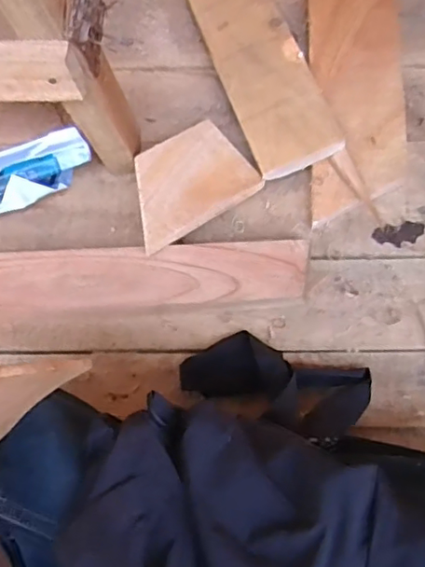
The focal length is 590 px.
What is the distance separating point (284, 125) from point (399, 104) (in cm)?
12.0

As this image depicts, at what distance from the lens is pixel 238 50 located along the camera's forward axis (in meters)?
0.626

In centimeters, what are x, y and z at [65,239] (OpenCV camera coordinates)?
(-15.0, -4.5, 61.2)

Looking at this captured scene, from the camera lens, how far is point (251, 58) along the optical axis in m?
0.618

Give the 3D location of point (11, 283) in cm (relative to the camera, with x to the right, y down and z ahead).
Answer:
(-18.9, 0.1, 56.3)

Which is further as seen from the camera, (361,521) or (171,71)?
(171,71)

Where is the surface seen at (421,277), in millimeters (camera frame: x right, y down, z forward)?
(204, -6, 571)

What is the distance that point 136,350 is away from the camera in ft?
1.892

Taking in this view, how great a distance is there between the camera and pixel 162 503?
352mm

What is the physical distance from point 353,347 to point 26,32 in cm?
38.2

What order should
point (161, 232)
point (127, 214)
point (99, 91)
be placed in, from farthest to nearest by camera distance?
point (127, 214) > point (161, 232) > point (99, 91)

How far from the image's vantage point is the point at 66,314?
56.5 centimetres

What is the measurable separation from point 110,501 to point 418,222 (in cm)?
40.8

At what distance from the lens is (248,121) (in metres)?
0.598

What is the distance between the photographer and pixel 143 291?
55.9 cm

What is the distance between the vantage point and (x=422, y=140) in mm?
618

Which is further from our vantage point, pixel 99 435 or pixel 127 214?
pixel 127 214

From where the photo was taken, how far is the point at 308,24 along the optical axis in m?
0.640

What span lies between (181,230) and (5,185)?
17.6cm

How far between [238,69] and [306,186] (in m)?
0.142

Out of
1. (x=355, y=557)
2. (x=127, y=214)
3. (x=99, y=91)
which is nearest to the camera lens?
(x=355, y=557)

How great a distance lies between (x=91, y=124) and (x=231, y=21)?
8.36 inches

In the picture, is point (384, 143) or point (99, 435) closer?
point (99, 435)
